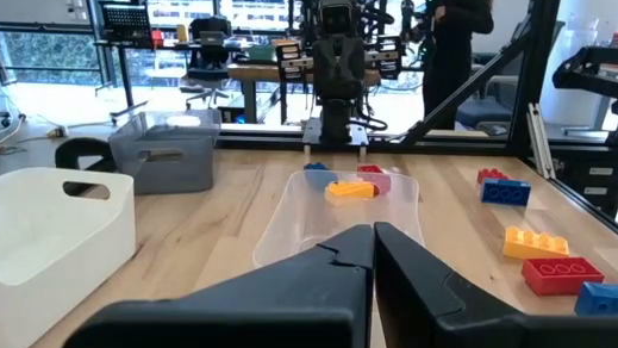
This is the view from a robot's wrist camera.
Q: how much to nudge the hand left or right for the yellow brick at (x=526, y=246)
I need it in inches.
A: Right: 8.0 inches.
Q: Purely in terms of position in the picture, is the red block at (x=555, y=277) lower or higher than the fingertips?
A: Lower.
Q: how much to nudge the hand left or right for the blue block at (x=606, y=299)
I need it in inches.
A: Right: 8.9 inches.
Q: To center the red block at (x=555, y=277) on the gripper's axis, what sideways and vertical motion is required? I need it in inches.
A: Right: 8.0 inches; down: 6.6 inches.
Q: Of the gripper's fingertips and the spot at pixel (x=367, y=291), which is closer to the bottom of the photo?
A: The spot at pixel (x=367, y=291).
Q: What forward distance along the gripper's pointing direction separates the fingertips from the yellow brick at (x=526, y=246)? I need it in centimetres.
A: About 28.1 centimetres.
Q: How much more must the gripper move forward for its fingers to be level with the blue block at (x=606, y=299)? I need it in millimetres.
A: About 180 millimetres.
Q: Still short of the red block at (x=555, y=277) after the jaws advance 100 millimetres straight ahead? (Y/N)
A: Y.
